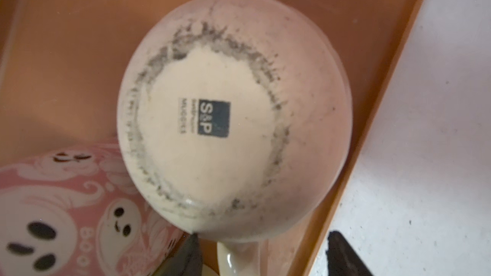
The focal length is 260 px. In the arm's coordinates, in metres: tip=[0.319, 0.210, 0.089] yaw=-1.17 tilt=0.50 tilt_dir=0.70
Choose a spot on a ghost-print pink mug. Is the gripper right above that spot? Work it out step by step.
Ghost-print pink mug: at (27, 229)
Where the gripper would land: (256, 246)
Error right in the image ≈ -0.070 m
Error up in the image ≈ 0.011 m
Image right, in the arm's axes = (cos(yaw), sin(yaw)) = (cos(-1.17), sin(-1.17)) = (0.390, -0.921)
Image up, in the arm's axes = (-sin(yaw), cos(yaw)) = (0.921, 0.390)
Move = error right × image right + error up × image up = -0.070 × (0.390, -0.921) + 0.011 × (0.921, 0.390) = (-0.017, 0.069) m
Goal = tip + move = (0.319, 0.210) + (-0.017, 0.069) = (0.302, 0.279) m
Length of the move = √((-0.017)² + 0.069²) = 0.071 m
Lined up (within 0.02 m)? 0.071 ≥ 0.02, so no
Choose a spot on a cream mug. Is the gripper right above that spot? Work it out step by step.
Cream mug: at (233, 114)
Where the gripper would land: (256, 246)
Error right in the image ≈ -0.004 m
Error up in the image ≈ 0.046 m
Image right, in the arm's axes = (cos(yaw), sin(yaw)) = (cos(-1.17), sin(-1.17)) = (0.390, -0.921)
Image up, in the arm's axes = (-sin(yaw), cos(yaw)) = (0.921, 0.390)
Move = error right × image right + error up × image up = -0.004 × (0.390, -0.921) + 0.046 × (0.921, 0.390) = (0.041, 0.022) m
Goal = tip + move = (0.319, 0.210) + (0.041, 0.022) = (0.360, 0.232) m
Length of the move = √(0.041² + 0.022²) = 0.047 m
Lined up (within 0.02 m)? 0.047 ≥ 0.02, so no
